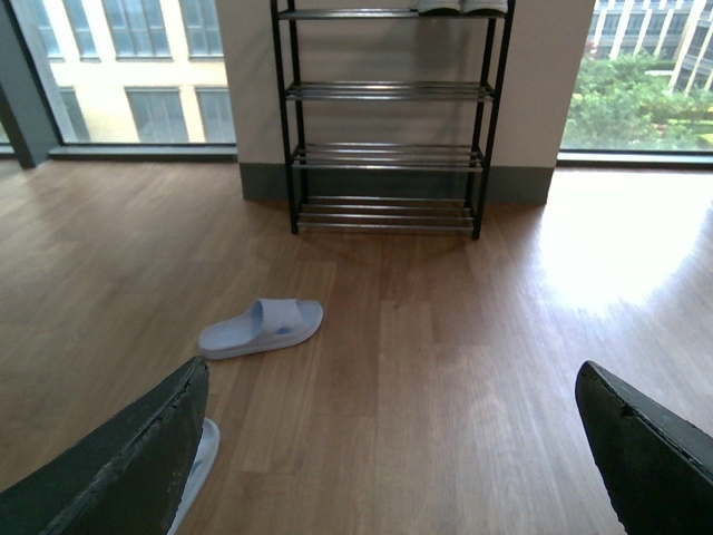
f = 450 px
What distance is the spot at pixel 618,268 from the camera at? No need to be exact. 1061 mm
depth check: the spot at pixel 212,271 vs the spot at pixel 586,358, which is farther The spot at pixel 212,271
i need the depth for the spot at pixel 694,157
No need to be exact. 1594 mm
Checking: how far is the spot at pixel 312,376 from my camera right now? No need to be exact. 769 mm
